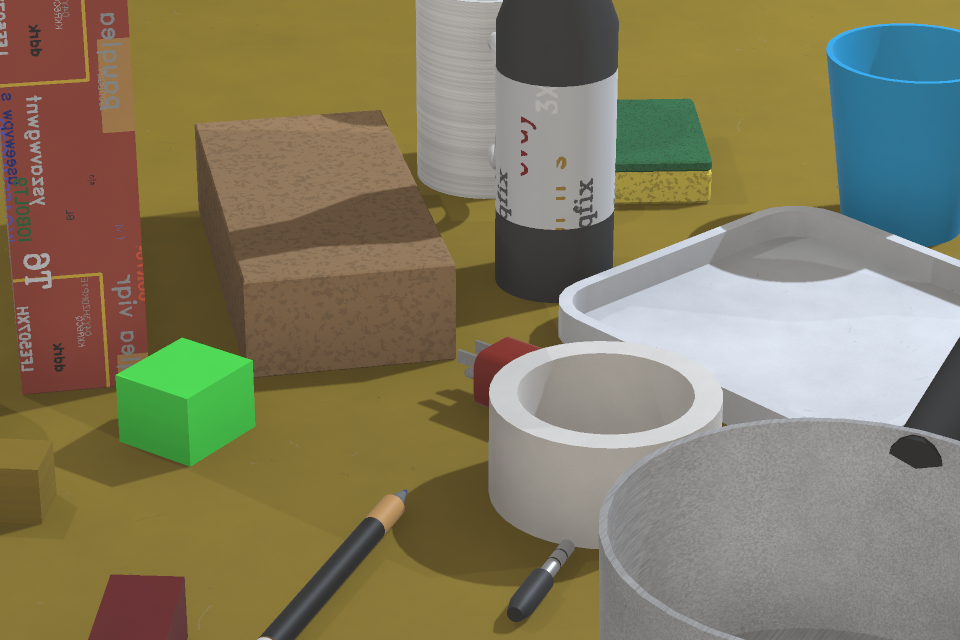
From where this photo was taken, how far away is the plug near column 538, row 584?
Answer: Approx. 3.5 feet
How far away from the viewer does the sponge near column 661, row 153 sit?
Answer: Approx. 4.7 feet
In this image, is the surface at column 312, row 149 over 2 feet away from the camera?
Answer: Yes
